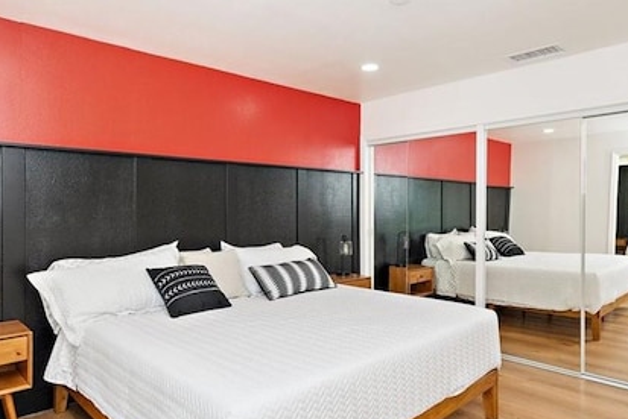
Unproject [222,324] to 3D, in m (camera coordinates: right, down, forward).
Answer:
(-0.51, 0.64, 2.63)

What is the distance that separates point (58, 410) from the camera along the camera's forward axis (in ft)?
9.90

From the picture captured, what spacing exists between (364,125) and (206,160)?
6.86ft

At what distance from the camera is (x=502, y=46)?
3.41m

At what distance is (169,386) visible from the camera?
6.04 feet

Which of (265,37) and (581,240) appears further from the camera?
(581,240)

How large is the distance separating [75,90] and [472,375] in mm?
3117

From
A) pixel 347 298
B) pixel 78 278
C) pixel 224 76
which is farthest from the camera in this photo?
pixel 224 76

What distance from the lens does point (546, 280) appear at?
4025 millimetres

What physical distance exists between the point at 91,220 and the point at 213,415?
2.08 meters

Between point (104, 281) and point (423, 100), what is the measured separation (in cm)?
334

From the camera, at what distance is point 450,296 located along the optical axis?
4.63m

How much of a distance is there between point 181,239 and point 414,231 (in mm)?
2440

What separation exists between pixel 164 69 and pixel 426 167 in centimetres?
271

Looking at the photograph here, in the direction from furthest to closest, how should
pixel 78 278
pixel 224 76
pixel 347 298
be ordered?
pixel 224 76, pixel 347 298, pixel 78 278

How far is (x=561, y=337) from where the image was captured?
13.9 ft

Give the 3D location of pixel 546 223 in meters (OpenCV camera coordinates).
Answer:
(2.01, 0.12, 4.06)

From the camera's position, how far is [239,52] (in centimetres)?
353

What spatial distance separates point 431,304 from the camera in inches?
121

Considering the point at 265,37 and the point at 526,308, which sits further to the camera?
the point at 526,308

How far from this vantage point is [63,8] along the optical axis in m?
2.76

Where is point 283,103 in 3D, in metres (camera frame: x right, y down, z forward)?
(-0.29, -1.02, 4.48)

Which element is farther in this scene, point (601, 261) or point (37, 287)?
point (601, 261)
